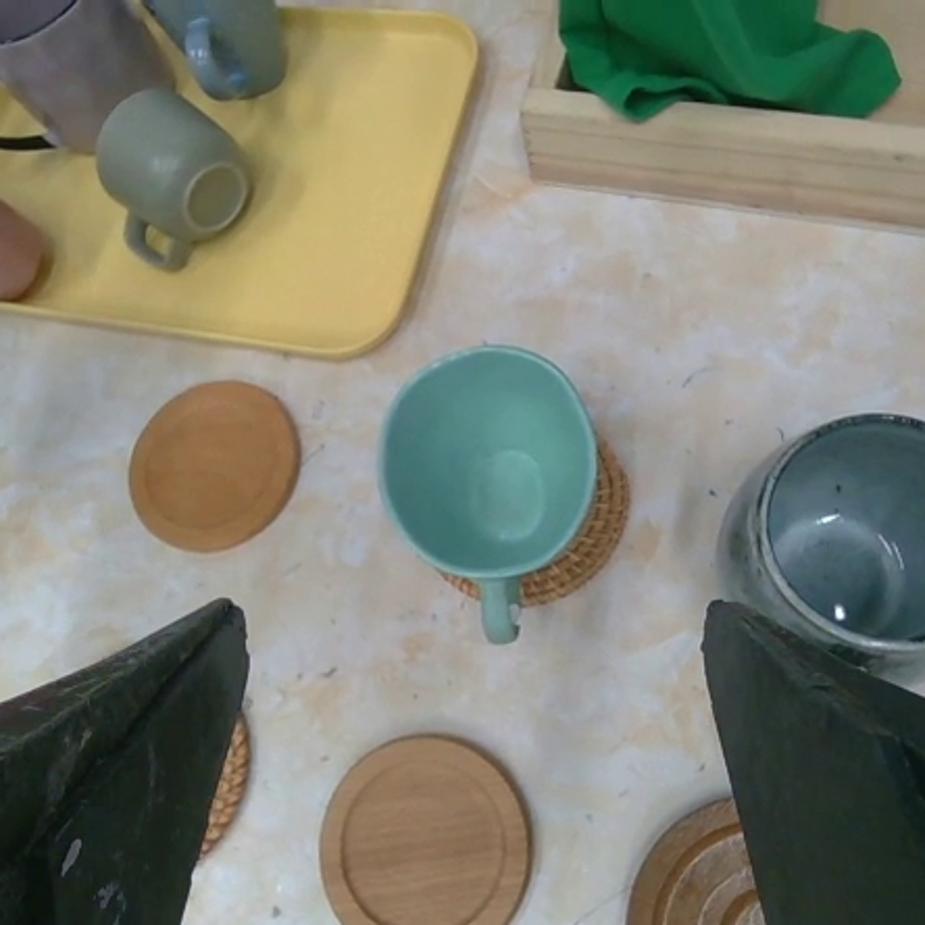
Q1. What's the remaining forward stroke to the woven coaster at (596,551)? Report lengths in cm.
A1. 13.7cm

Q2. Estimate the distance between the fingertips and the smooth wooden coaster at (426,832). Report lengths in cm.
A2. 22.2cm

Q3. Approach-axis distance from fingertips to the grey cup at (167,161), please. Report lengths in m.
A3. 0.311m

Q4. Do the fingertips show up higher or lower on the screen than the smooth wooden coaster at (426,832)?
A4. higher

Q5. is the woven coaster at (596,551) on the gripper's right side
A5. yes

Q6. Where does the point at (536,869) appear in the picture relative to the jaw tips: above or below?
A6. below

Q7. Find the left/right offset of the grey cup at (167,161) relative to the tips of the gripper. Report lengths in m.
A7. left: 0.160m

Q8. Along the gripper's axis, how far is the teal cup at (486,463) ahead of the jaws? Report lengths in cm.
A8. 17.5cm

